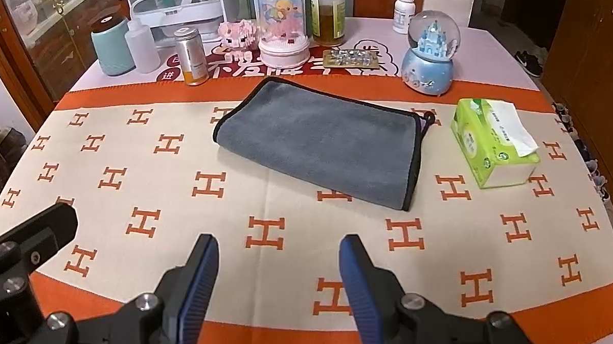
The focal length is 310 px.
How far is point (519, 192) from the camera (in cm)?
37.4
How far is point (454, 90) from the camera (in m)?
0.540
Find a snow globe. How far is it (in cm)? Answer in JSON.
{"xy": [434, 38], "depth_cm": 47.4}
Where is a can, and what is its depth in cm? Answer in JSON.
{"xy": [187, 38], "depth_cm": 54.2}
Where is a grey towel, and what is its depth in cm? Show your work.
Position in the image: (349, 146)
Opposite edges: (231, 111), (420, 163)
Span in pixels = √((420 − 231)² + (163 − 111)²) = 196 px
True span ≈ 30.0 cm
Distance = focal length × true span ÷ span in pixels = 310 × 30.0 ÷ 196 = 47.4 cm
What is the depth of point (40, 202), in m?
0.442
